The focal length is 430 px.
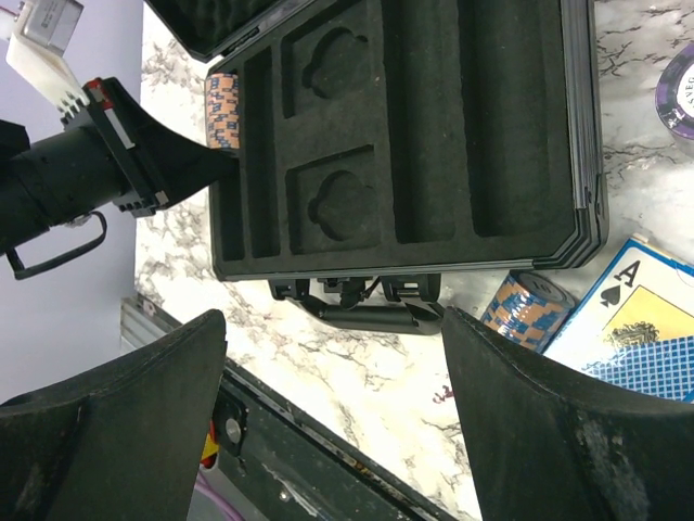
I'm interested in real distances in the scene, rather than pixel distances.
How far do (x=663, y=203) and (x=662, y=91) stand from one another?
7.8 centimetres

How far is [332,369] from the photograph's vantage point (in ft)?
1.309

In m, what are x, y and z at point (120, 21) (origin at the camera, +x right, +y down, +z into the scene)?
(-0.349, -0.368, 0.637)

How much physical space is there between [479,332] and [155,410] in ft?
0.269

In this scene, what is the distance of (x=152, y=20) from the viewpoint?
608 millimetres

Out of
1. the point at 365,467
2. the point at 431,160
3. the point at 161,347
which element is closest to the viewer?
the point at 161,347

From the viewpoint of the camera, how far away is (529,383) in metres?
0.080

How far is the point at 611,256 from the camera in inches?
9.33

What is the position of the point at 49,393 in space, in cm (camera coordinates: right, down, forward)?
(-5.7, 2.4, 7.9)

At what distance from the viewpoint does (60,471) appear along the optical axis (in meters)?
0.065

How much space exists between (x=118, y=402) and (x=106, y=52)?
72.9 cm

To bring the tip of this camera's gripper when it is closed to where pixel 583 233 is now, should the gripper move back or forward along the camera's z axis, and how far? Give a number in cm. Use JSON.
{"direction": "forward", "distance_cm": 4.8}

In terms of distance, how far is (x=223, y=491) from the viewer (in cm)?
54.6

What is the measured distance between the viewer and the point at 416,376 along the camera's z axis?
334 millimetres

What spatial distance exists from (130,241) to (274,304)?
0.413 m

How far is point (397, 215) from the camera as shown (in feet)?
0.883

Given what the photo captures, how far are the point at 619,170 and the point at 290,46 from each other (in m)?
0.259

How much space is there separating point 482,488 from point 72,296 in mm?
758

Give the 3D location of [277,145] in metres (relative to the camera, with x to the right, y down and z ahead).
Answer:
(-0.059, -0.095, 0.343)

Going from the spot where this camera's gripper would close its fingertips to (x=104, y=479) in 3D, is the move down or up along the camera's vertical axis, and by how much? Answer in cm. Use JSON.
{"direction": "down", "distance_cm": 2.0}

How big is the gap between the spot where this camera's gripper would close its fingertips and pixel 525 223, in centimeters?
13.9

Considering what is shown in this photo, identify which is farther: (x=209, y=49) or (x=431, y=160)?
(x=209, y=49)

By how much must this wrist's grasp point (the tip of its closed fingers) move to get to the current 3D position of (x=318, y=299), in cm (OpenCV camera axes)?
(-2.2, 1.1, 21.4)

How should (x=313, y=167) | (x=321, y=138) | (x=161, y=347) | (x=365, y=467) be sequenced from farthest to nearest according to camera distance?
(x=365, y=467) → (x=313, y=167) → (x=321, y=138) → (x=161, y=347)

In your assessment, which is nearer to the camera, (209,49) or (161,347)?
(161,347)

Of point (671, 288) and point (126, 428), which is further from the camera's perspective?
point (671, 288)

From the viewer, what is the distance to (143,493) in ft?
0.294
